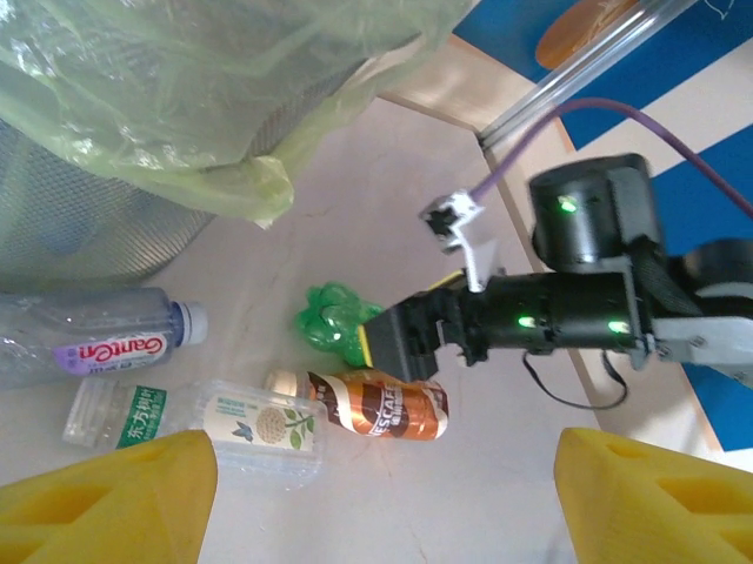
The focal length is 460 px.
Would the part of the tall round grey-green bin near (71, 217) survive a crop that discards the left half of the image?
no
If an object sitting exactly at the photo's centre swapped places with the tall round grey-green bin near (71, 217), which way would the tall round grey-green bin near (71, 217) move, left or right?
right
